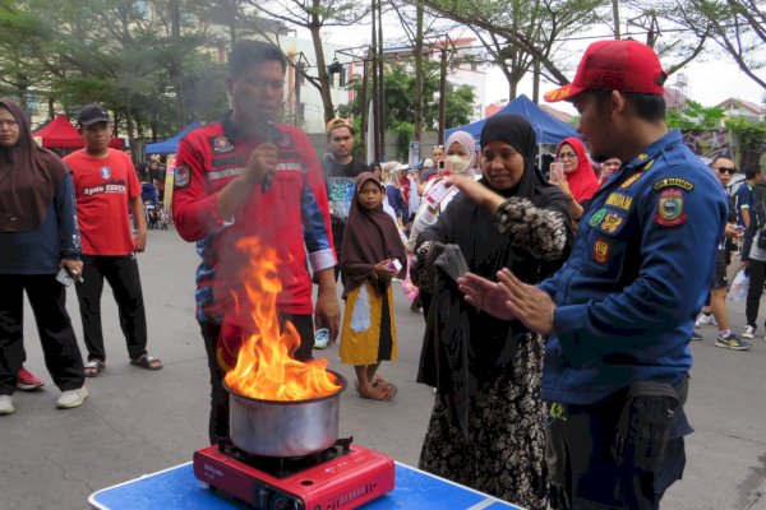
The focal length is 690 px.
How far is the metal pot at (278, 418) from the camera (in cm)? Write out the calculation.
Edge pixels: (228, 430), (339, 408)
Real size ≈ 29.2 cm
Size in pixels = √((339 - 228)² + (430 - 408)²) = 113 px
Depth = focal length · real size / size in pixels = 690 · 29.2 / 113 = 178.3 cm
